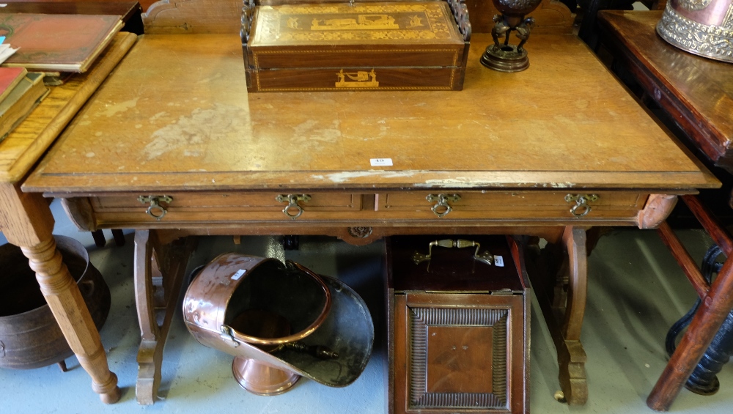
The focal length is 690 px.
Input: Please tell me how long the desk frieze drawer @ 223,207 is.
Output: approximately 0.52 metres
Input: The decorative brass vessel @ 278,323 is how far from the bronze figural stand @ 506,50?
Output: approximately 0.78 metres
Input: The decorative brass vessel @ 278,323 width?
Output: approximately 0.30 metres
